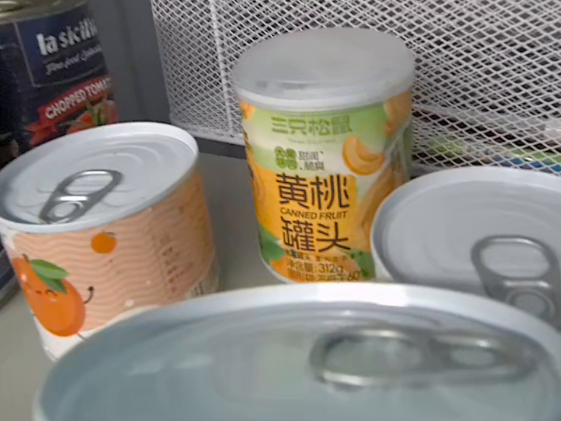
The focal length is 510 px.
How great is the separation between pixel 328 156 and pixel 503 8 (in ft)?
0.389

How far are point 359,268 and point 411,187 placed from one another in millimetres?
60

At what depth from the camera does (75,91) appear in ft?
0.857

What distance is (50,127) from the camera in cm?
25.6

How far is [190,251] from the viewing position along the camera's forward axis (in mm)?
196

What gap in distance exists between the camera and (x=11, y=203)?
0.188 m

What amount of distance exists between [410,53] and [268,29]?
0.395ft

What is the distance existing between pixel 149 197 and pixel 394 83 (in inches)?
3.71

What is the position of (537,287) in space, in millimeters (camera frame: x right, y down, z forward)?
(62, 17, 120)

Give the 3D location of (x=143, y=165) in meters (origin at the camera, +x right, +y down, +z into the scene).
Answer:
(-0.051, -0.017, 0.199)

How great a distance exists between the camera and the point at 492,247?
5.33 inches

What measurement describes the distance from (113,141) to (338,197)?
96 millimetres

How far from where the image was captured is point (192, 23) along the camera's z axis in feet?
1.066

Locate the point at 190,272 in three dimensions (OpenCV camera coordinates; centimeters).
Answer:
(-3.3, 2.1, 19.9)

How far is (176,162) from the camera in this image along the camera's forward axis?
0.196 metres

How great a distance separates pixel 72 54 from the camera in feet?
0.835

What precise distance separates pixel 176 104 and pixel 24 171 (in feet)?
0.571

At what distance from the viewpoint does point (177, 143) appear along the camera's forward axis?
20.9 centimetres
